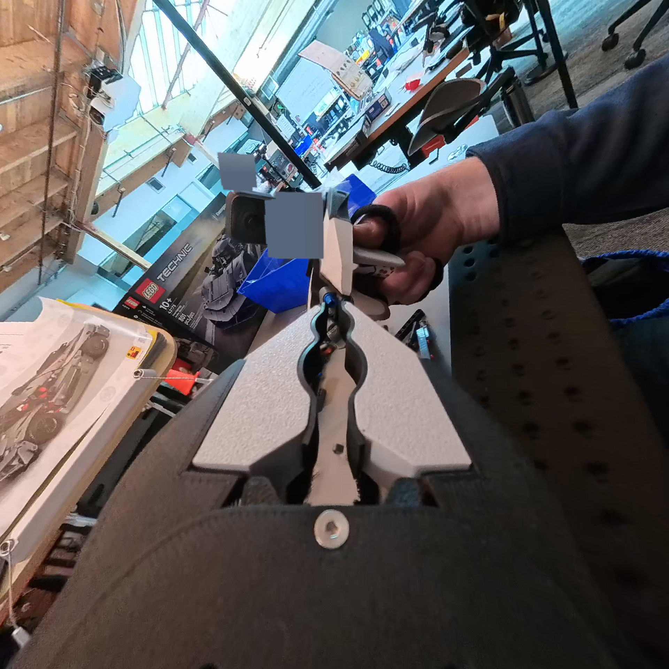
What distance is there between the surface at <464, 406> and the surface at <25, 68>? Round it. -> around 526 cm
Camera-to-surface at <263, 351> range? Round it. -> around 10 cm
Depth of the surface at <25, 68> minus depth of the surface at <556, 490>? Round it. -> around 285 cm
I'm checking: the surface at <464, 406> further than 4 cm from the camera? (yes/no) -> yes
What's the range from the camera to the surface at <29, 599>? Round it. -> around 138 cm
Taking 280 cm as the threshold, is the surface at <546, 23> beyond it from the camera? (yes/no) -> no
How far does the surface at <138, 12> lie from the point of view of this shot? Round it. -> around 325 cm
